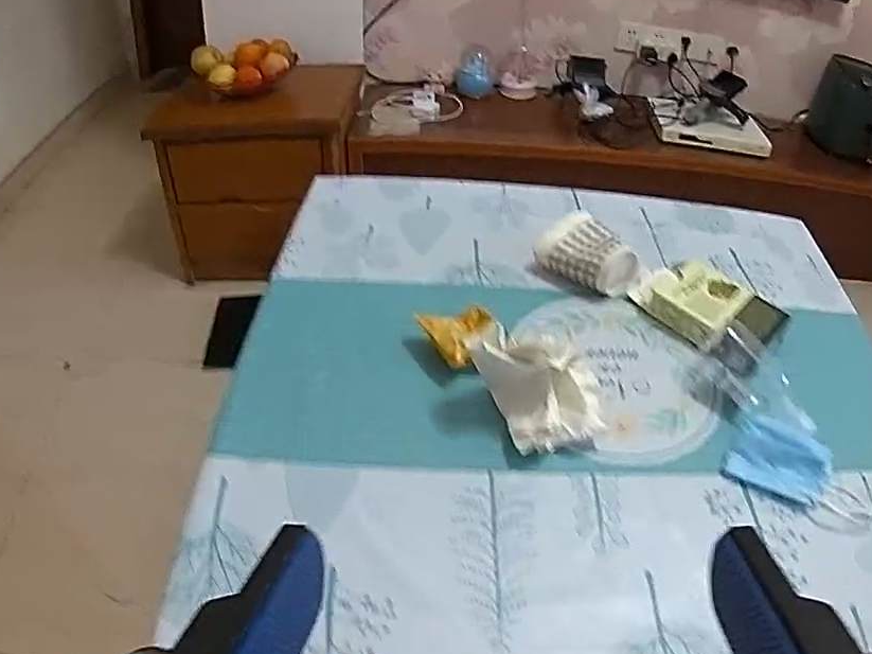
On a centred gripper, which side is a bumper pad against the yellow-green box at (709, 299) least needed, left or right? Left.
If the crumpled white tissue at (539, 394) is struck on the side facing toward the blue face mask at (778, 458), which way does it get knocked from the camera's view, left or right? Left.
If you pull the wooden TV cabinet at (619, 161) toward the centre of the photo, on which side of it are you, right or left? Left.
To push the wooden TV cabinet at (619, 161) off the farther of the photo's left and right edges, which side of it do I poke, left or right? Right.
